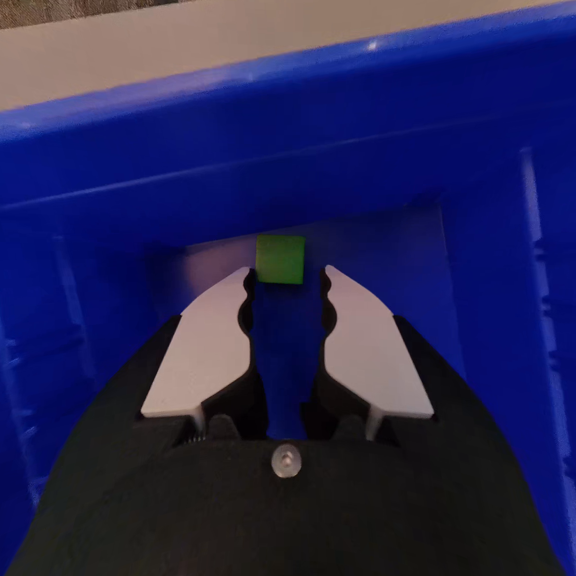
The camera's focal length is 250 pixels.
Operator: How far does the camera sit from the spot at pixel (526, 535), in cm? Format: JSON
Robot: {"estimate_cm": 4.3}
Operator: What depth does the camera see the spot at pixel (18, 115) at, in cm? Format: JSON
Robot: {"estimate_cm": 5.2}
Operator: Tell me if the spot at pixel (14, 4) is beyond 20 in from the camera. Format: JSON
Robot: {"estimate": true}
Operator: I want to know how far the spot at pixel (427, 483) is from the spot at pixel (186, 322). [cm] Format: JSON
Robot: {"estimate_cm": 7.9}
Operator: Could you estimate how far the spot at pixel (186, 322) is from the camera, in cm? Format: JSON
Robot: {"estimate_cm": 8.8}
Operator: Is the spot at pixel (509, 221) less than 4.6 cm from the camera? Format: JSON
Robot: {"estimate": false}
